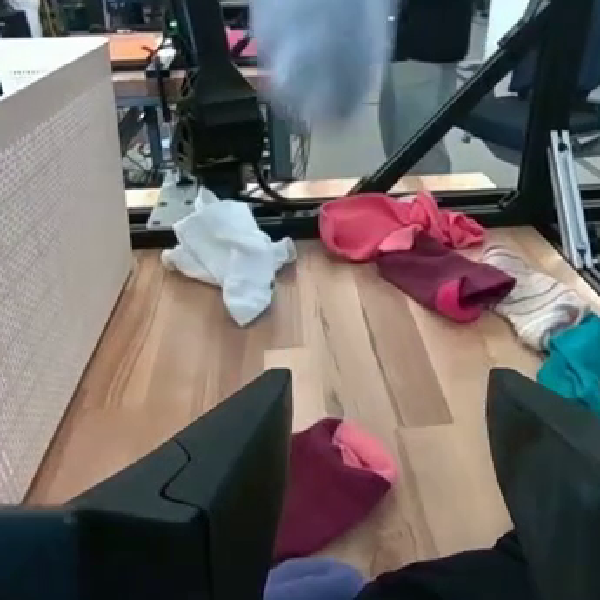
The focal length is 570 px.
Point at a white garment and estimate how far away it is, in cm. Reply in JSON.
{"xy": [228, 256], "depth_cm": 53.7}
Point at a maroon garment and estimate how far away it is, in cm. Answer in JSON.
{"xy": [327, 482], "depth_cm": 33.8}
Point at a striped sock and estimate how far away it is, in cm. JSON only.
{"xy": [536, 298], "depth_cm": 50.6}
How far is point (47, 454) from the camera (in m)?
0.371
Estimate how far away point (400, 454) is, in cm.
36.9
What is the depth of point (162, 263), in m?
0.597
